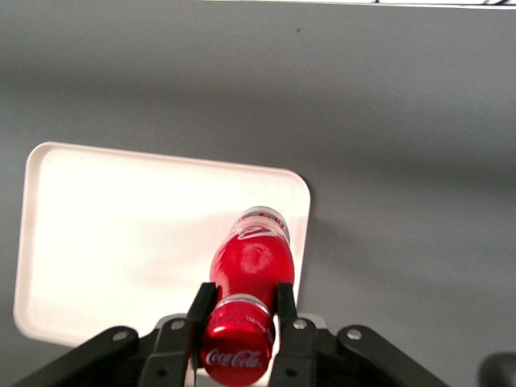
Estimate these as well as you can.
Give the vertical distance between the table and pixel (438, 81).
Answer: 0.0 cm
